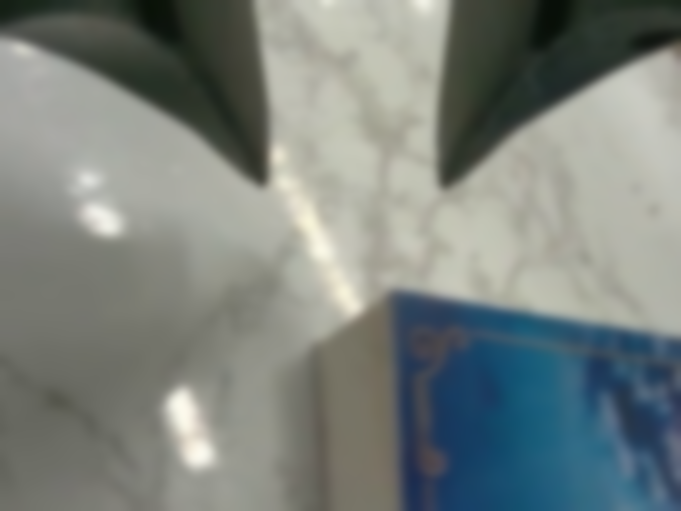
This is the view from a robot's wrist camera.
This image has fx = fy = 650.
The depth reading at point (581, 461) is 16 centimetres.
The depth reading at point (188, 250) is 16 centimetres.
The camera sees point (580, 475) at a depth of 16 centimetres.
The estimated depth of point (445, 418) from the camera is 14 centimetres.
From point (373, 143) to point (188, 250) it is 8 centimetres.
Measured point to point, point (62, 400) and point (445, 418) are 8 centimetres apart.
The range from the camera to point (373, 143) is 22 centimetres.
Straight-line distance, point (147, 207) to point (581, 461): 13 centimetres.
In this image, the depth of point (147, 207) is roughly 16 centimetres.
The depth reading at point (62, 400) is 13 centimetres.
